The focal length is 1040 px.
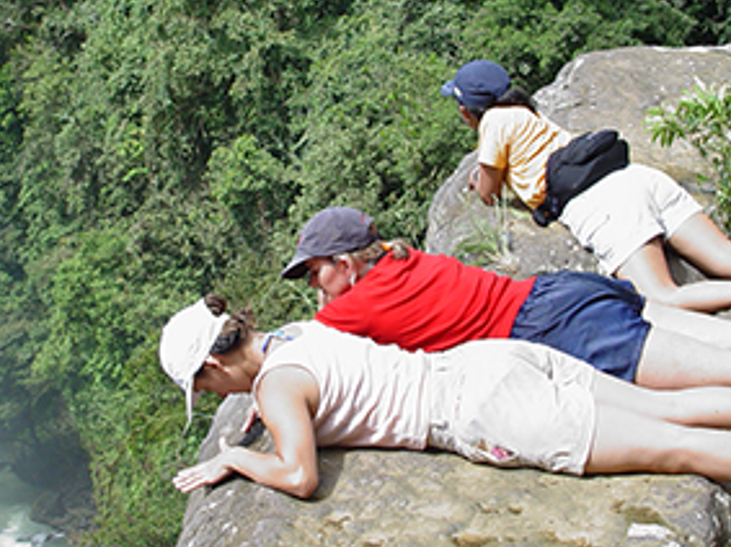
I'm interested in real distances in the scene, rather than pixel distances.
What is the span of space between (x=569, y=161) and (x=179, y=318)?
229 cm

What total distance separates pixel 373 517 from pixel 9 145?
2688cm

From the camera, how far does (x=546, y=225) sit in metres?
5.53

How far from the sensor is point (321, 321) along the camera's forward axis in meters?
4.00

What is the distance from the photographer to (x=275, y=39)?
652 inches

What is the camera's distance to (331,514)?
3.56 meters

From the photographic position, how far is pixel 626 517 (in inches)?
131

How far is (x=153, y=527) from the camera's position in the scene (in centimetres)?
1485

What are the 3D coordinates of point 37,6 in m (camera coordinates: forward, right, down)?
(25.79, -8.17, -6.65)

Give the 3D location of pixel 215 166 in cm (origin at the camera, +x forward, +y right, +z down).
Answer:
(1760, -254, -182)

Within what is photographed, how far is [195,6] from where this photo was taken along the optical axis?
17.3m

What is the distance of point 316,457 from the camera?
3.66 meters

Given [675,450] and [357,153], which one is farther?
[357,153]

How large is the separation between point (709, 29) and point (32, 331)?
18052 millimetres

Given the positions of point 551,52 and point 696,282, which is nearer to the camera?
point 696,282

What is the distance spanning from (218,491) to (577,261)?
255cm

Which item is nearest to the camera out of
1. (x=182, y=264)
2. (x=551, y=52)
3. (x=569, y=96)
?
(x=569, y=96)

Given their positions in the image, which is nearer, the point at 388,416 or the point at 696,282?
the point at 388,416

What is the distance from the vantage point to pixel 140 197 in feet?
68.2

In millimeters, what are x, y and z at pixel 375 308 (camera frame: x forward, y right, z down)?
(3984, 39, 134)

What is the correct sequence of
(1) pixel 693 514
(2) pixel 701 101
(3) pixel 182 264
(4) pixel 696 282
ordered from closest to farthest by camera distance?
(1) pixel 693 514 → (4) pixel 696 282 → (2) pixel 701 101 → (3) pixel 182 264

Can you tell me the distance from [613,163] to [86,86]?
60.6ft

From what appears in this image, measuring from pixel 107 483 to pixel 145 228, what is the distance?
5.75 meters
